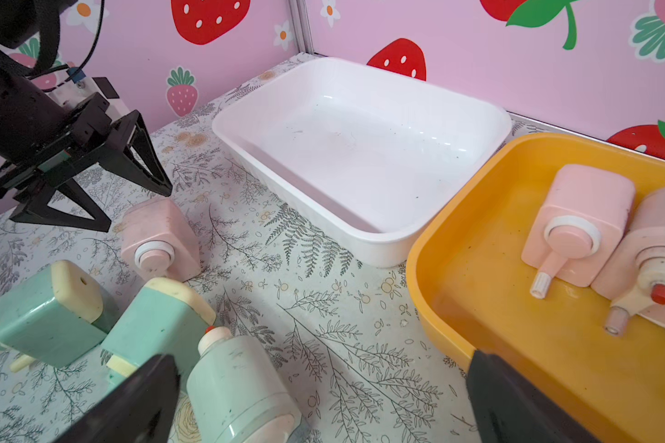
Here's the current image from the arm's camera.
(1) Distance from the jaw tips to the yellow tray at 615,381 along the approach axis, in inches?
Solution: 3.5 inches.
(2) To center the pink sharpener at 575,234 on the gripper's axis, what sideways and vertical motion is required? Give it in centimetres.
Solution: Right 19.3 centimetres and down 4.0 centimetres.
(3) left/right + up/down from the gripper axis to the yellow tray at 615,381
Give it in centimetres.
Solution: Right 21.9 centimetres and down 12.9 centimetres.
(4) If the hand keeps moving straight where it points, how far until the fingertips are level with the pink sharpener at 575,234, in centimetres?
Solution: 13.8 centimetres.
